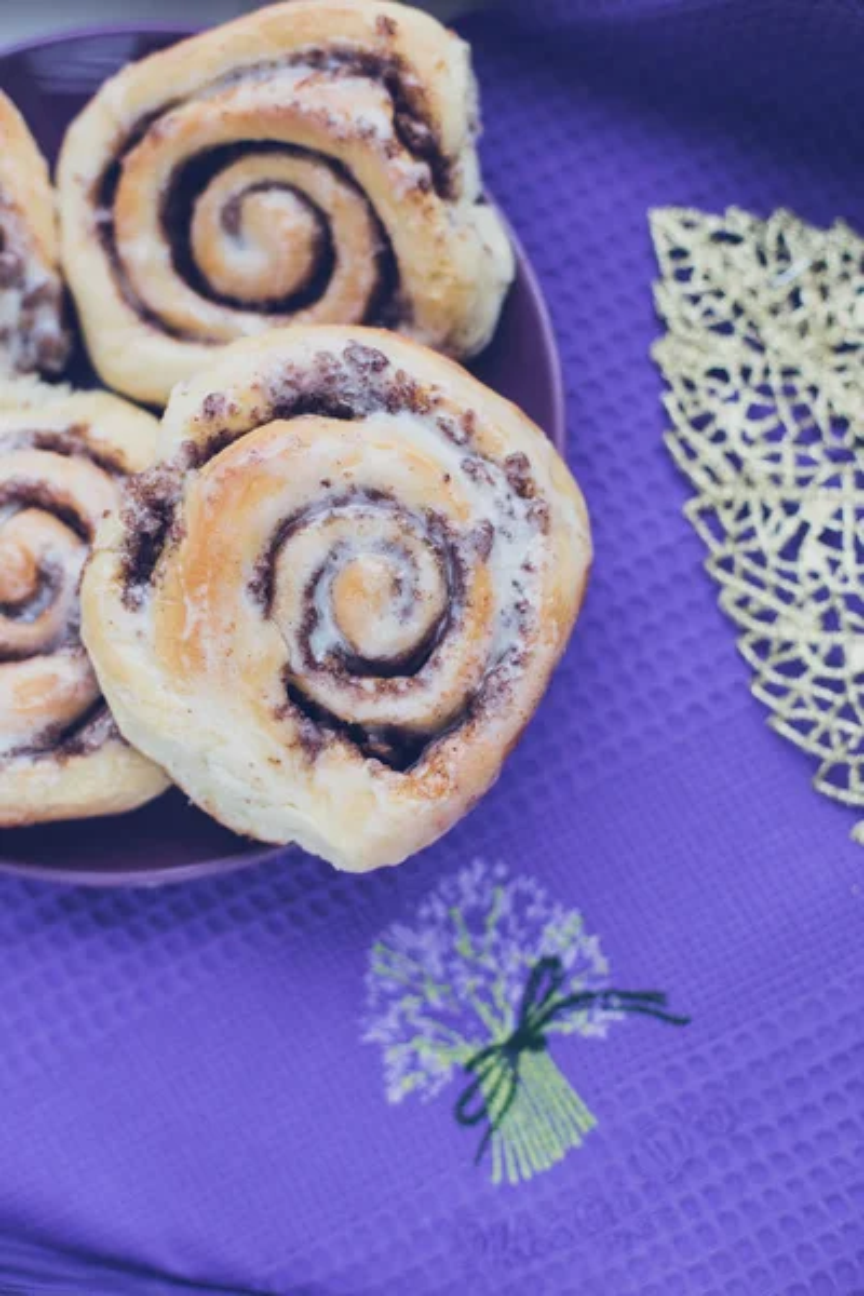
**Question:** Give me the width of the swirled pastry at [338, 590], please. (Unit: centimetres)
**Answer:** 8.8 centimetres.

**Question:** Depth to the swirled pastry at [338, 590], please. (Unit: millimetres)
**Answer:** 358 millimetres.

